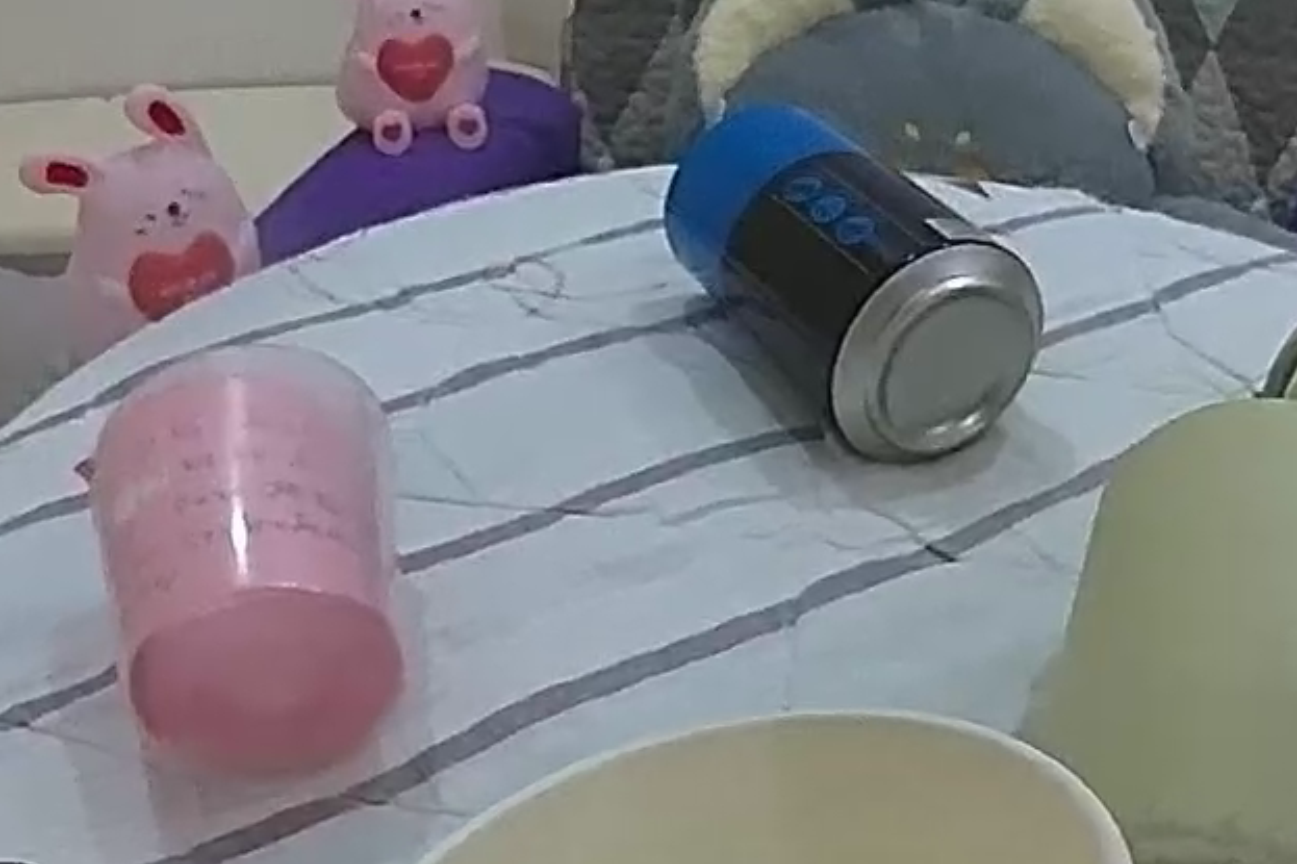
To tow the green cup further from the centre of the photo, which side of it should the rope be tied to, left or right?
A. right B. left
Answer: A
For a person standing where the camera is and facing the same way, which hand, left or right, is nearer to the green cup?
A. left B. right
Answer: B
